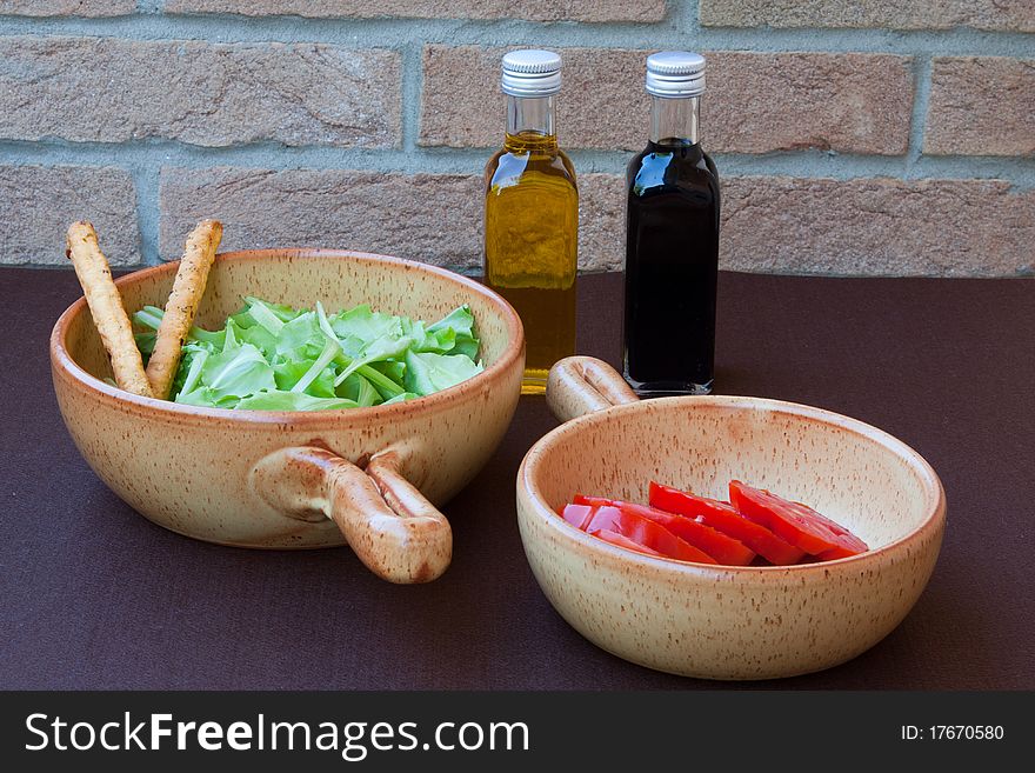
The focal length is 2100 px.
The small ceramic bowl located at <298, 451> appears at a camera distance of 757 millimeters.
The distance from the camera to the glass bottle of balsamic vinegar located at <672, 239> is 916 millimeters.
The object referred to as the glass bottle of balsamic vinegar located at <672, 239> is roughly 148 millimeters long.
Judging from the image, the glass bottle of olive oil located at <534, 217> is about 151 millimeters long.
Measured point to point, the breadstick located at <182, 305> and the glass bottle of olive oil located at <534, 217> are 164 millimeters apart.
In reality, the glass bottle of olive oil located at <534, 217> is 41 millimeters wide.
